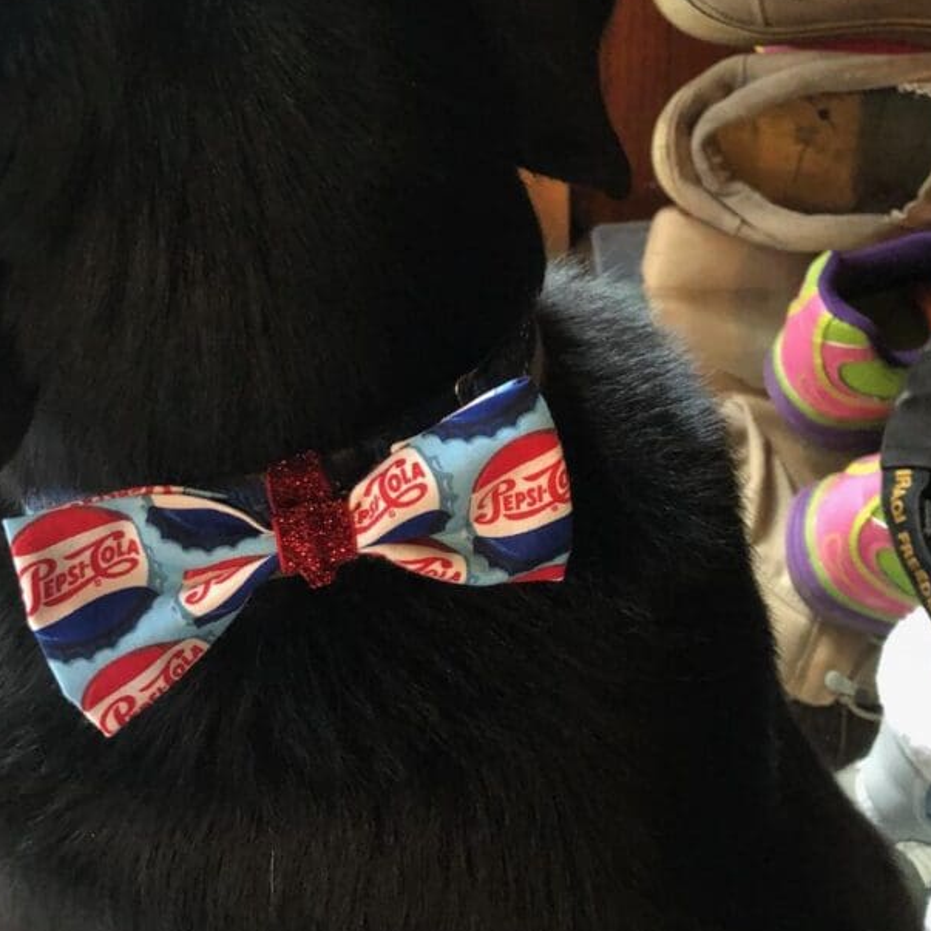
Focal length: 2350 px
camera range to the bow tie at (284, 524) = 21.1in.
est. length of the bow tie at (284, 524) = 5.0in.
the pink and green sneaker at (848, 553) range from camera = 34.1in.
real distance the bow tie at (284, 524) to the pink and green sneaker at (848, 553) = 15.1in.
